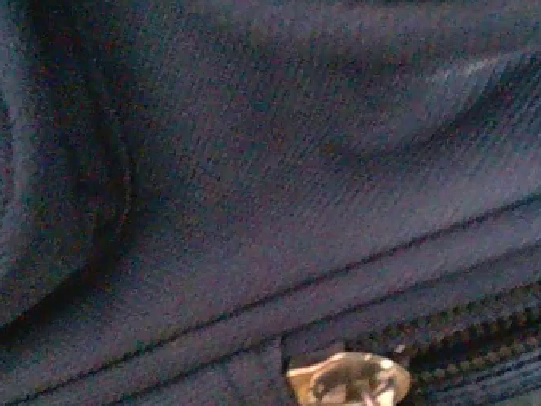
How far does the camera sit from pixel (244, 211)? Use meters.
0.066 m
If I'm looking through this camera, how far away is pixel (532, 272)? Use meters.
0.063 m
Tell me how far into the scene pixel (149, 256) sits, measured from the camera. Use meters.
0.070 m
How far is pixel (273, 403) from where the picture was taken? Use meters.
0.070 m
